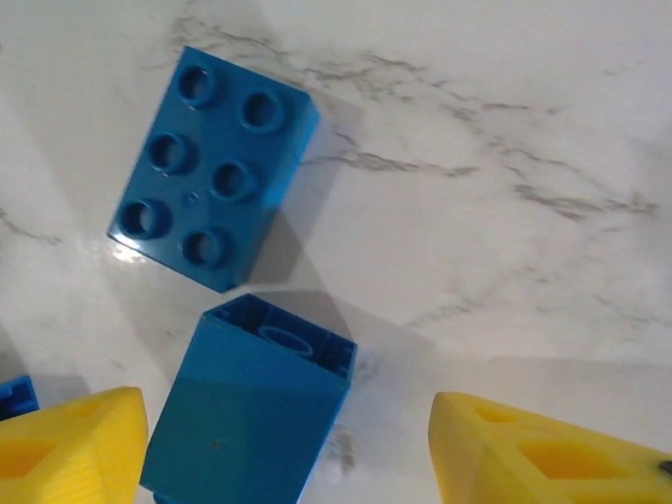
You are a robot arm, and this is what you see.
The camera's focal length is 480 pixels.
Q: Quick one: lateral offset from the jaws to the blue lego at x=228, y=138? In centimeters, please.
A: That's 1.3 centimeters to the left.
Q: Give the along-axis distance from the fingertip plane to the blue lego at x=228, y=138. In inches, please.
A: Approximately 1.3 inches.
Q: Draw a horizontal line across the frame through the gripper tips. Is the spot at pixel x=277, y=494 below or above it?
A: The spot at pixel x=277, y=494 appears below the gripper tips in the frame.
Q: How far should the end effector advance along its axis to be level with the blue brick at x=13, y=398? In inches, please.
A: Approximately 1.1 inches.
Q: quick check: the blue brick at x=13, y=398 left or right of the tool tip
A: Left for the blue brick at x=13, y=398.
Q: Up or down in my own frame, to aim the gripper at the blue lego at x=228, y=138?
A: In gripper coordinates, the vertical direction toward the blue lego at x=228, y=138 is up.
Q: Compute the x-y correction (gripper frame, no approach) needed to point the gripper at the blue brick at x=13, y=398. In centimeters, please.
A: Move the gripper 7.5 centimeters to the left and 2.3 centimeters down.
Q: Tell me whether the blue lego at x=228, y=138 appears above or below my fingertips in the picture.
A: The blue lego at x=228, y=138 appears above the fingertips in the picture.
